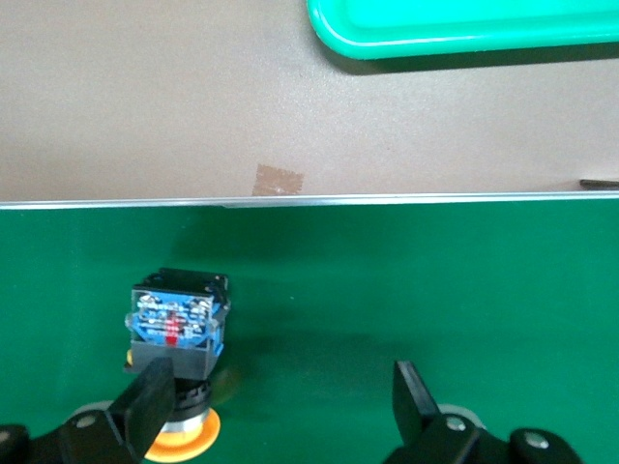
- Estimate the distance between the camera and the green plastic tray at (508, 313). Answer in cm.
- Its depth is about 17.3 cm.
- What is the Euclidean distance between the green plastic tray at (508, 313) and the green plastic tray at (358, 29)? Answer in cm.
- Straight line: 16.8 cm.
